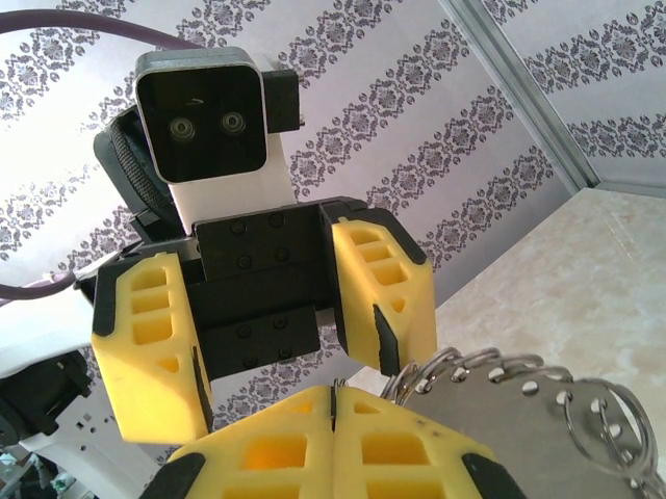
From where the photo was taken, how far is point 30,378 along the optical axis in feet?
1.29

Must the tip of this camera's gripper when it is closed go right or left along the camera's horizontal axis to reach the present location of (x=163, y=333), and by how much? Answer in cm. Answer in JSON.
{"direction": "left", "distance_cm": 5.0}

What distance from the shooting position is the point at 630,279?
48.1 cm

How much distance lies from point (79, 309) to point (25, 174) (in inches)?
21.94

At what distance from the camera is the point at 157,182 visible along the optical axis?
0.23 meters

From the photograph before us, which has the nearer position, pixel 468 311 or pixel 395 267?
pixel 395 267

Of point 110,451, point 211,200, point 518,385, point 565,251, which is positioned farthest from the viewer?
point 565,251

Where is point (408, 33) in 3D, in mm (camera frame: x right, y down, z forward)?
(124, -365, 673)

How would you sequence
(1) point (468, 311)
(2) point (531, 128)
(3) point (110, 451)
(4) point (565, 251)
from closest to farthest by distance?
(3) point (110, 451) → (4) point (565, 251) → (1) point (468, 311) → (2) point (531, 128)

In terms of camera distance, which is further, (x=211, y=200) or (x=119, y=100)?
(x=119, y=100)

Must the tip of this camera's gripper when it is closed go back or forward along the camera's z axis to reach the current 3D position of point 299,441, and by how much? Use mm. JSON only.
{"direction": "back", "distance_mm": 23}

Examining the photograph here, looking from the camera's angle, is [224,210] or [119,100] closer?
[224,210]

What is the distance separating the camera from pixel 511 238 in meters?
0.78

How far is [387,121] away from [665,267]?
1.474 ft

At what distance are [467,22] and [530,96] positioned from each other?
0.16m

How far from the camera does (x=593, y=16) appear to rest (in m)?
0.48

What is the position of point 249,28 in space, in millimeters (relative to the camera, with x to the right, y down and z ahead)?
(-136, -364, 656)

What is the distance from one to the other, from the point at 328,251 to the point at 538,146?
27.44 inches

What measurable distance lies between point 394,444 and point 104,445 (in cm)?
48.4

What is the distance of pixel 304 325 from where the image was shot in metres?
0.18

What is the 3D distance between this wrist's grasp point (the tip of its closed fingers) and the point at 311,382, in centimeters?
75.8

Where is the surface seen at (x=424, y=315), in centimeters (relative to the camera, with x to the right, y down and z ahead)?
(2.8, 1.9, 12.8)

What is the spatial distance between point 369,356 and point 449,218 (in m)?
0.65

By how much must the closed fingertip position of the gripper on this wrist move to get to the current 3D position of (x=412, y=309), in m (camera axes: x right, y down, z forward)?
(0.023, -0.019, 0.029)

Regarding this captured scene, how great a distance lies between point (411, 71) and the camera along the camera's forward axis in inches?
27.10

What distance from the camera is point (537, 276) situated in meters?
0.61

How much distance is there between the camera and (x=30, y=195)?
69.9 cm
